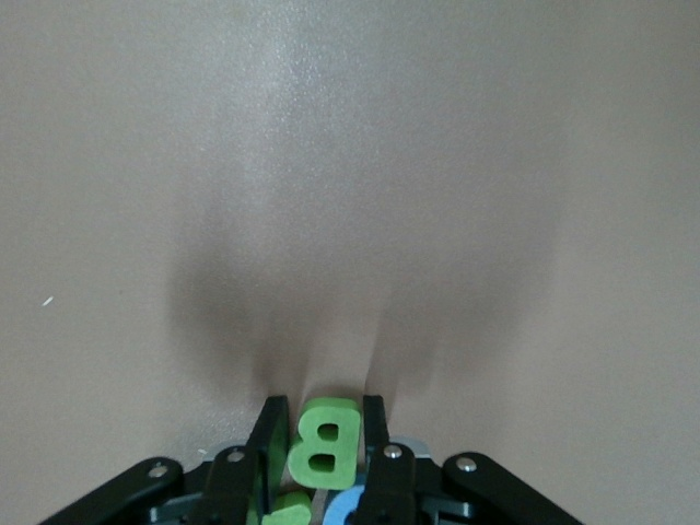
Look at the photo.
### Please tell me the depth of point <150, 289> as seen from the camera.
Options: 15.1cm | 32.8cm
15.1cm

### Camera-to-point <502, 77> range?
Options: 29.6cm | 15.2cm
15.2cm

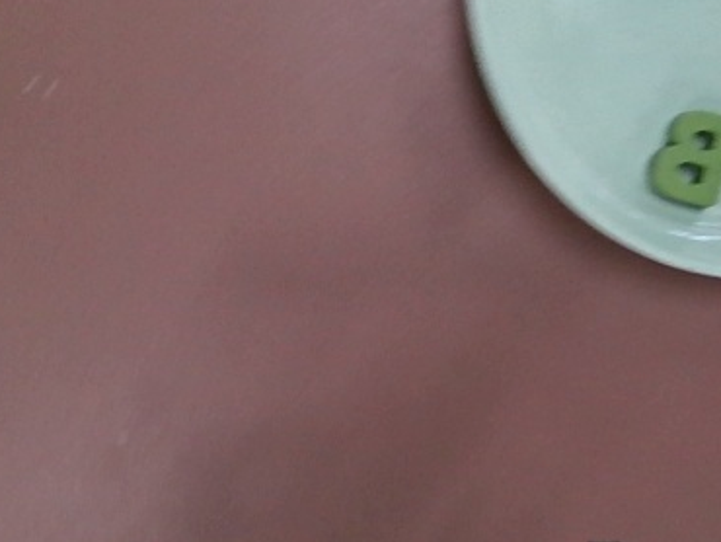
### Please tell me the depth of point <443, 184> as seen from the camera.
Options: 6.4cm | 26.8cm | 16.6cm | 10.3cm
26.8cm

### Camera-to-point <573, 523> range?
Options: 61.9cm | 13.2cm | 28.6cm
28.6cm

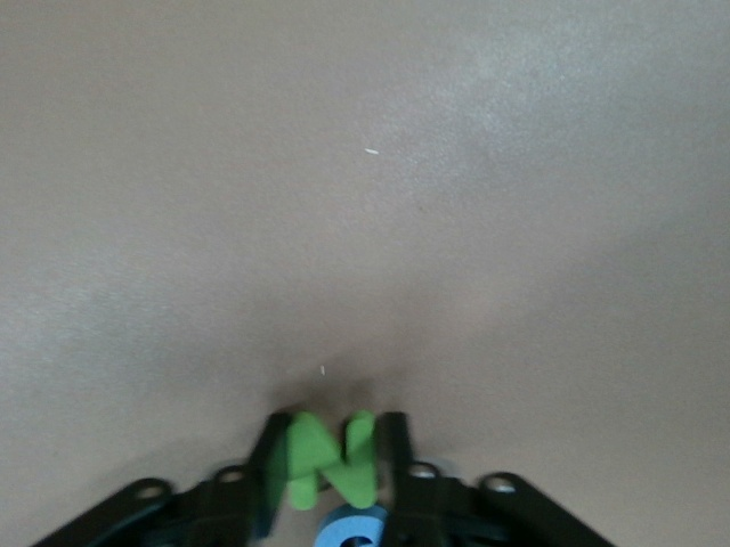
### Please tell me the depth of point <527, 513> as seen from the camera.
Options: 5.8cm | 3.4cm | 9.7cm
9.7cm

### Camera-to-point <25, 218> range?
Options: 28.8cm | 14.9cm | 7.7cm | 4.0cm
14.9cm

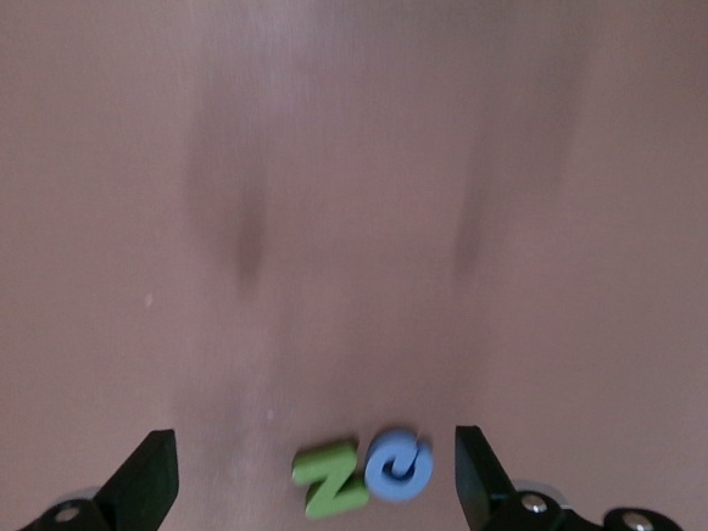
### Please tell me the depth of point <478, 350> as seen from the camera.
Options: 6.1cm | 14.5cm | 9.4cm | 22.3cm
22.3cm

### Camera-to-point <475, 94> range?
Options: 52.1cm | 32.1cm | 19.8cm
19.8cm

